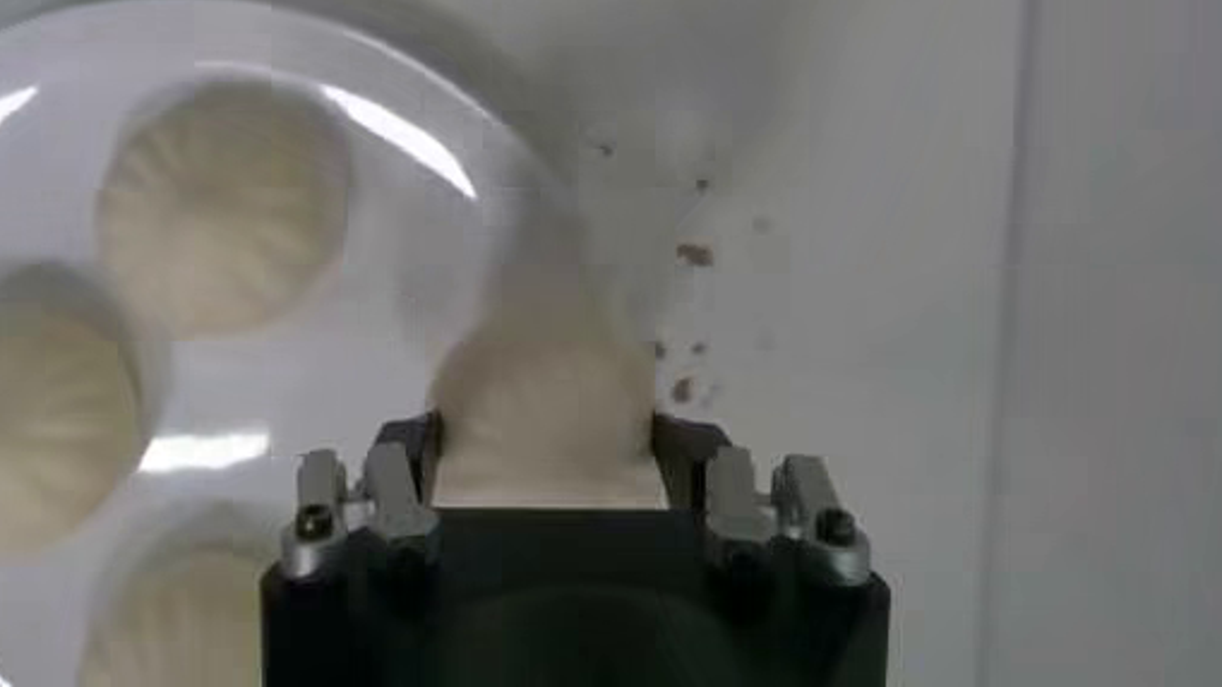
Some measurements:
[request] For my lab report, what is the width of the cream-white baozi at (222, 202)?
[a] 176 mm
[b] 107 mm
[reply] b
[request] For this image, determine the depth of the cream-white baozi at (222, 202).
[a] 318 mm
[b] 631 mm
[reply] a
